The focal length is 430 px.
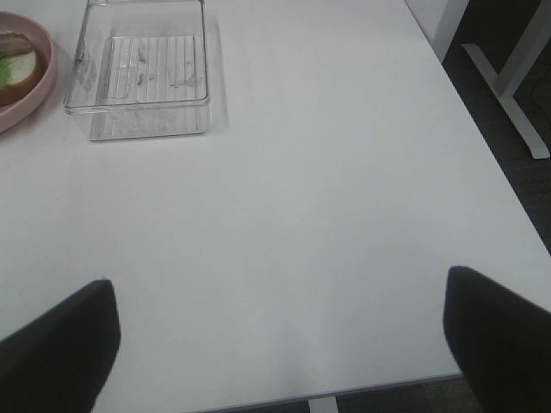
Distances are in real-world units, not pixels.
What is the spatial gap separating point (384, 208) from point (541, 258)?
0.14 metres

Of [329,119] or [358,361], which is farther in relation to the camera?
[329,119]

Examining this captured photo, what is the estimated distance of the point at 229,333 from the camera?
0.33m

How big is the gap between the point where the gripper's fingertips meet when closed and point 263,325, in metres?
0.23

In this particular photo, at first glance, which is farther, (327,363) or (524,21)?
(524,21)

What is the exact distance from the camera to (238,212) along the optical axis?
1.286ft

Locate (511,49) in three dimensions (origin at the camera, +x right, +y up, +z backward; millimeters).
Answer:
(902, 543, -1662)

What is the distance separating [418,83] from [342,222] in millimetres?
219

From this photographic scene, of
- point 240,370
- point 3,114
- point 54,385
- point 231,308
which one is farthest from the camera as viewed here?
point 3,114

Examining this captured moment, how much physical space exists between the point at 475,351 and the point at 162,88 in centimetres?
44.5

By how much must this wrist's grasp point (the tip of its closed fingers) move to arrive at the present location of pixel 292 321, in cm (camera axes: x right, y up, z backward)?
(1.3, -7.0, -21.6)

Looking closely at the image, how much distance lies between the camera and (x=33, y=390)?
0.08 metres

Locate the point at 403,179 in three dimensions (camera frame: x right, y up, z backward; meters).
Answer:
(0.125, 0.012, -0.421)

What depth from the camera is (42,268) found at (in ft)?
1.16

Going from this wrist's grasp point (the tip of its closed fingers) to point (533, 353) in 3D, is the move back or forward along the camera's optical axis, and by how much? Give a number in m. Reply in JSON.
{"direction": "back", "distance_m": 0.036}

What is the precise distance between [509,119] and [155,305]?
1.43 meters

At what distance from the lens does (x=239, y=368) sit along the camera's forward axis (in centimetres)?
31.6

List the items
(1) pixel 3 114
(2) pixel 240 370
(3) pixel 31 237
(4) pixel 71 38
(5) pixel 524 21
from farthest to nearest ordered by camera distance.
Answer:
(5) pixel 524 21, (4) pixel 71 38, (1) pixel 3 114, (3) pixel 31 237, (2) pixel 240 370

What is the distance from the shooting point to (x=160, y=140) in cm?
43.9

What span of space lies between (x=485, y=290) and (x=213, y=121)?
0.39 meters

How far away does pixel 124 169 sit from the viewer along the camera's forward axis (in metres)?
0.42

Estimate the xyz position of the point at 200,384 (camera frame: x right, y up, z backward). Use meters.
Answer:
(-0.054, -0.137, -0.309)

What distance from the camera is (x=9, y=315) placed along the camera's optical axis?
1.089 feet

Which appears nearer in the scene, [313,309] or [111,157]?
[313,309]

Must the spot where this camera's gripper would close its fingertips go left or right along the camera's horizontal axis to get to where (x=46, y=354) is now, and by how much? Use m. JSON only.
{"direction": "left", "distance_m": 0.045}

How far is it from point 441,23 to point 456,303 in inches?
20.21

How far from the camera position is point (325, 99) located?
482mm
